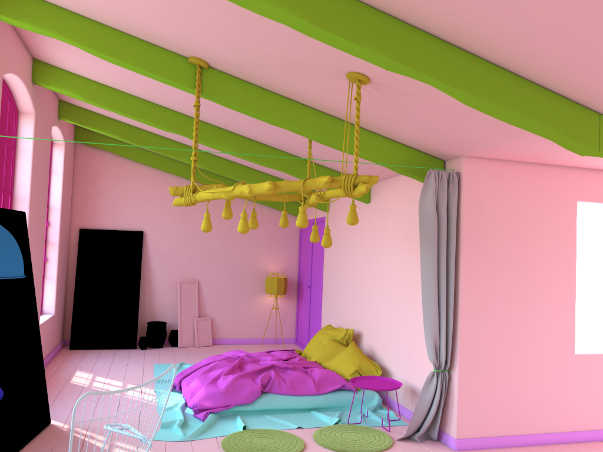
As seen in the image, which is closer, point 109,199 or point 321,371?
point 321,371

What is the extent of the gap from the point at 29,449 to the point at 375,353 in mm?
4194

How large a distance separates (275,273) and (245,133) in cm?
434

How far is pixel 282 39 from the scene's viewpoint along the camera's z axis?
3.96m

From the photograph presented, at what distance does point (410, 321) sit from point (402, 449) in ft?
5.06

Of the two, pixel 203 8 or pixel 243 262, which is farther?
pixel 243 262

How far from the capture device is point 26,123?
6607mm

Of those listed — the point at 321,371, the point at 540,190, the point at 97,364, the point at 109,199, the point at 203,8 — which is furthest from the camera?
the point at 109,199

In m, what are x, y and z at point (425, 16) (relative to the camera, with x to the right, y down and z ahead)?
(0.74, -1.29, 3.13)

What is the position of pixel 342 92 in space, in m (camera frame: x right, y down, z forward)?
(0.36, -1.23, 4.60)

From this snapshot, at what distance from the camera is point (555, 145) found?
466 cm

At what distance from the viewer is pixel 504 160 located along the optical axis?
17.7 ft

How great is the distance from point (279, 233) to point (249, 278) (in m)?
1.12

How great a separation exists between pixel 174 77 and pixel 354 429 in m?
4.00

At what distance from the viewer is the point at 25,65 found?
19.7ft

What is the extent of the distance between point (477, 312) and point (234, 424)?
2831 millimetres

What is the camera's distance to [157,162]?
1016cm

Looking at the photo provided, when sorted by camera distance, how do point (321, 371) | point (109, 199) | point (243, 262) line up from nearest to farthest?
point (321, 371) < point (109, 199) < point (243, 262)

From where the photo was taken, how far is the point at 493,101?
340cm

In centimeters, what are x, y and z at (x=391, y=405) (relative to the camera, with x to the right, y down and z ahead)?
(113, 216, 650)

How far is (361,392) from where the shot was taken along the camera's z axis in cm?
648

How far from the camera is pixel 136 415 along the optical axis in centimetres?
585

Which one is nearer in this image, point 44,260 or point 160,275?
point 44,260
